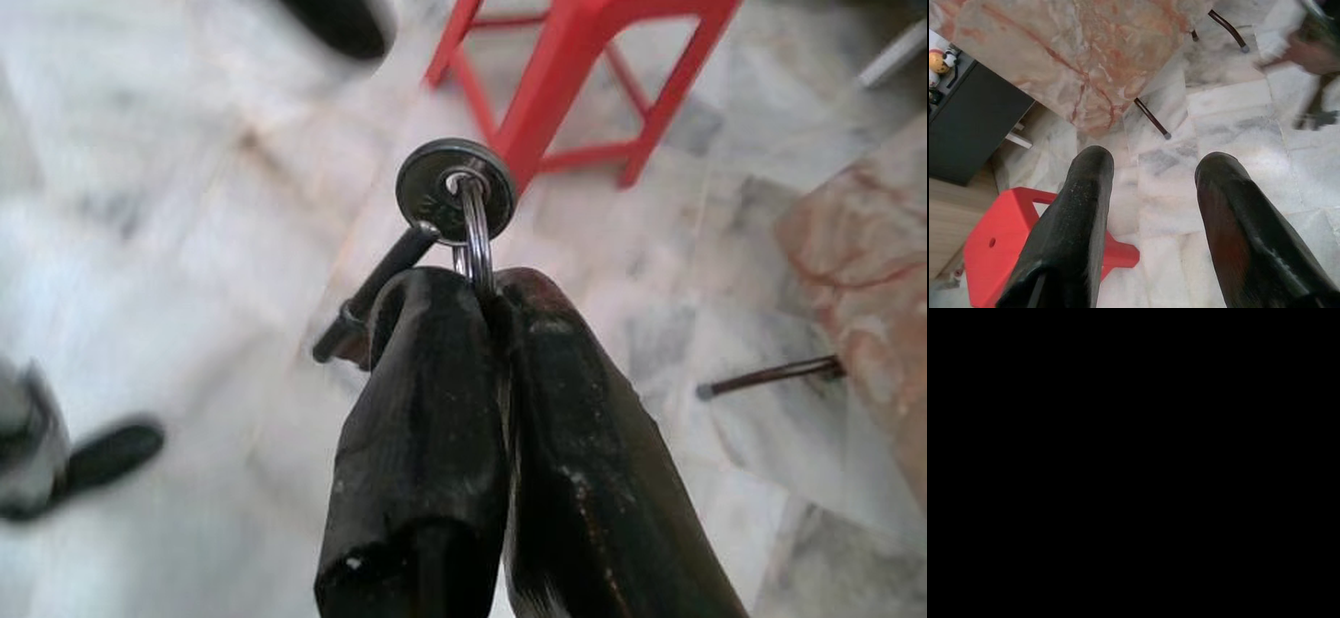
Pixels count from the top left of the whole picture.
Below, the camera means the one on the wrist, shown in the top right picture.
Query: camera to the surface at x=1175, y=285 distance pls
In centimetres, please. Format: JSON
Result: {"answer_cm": 82.7}
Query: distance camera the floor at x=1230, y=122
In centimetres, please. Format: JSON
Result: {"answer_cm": 94.4}
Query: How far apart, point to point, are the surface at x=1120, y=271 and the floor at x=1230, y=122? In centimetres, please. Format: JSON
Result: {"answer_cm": 67.4}
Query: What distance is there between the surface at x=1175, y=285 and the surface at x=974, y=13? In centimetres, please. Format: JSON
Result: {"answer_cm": 91.8}
